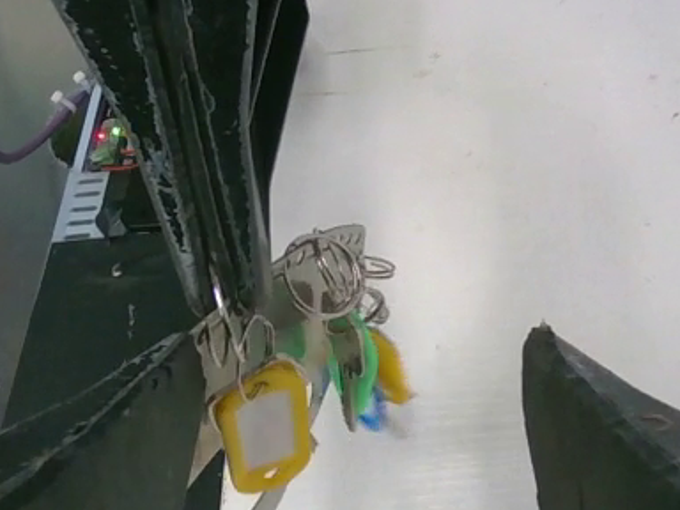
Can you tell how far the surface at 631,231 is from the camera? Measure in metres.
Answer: 0.430 meters
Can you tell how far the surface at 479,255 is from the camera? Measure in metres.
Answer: 0.436 meters
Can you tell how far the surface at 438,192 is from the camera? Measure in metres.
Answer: 0.465 meters
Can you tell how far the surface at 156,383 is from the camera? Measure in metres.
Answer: 0.116 meters
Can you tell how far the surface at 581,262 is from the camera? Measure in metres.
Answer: 0.424 meters
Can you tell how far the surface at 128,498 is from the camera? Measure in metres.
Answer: 0.101 meters
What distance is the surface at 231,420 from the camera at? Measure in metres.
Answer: 0.162 meters
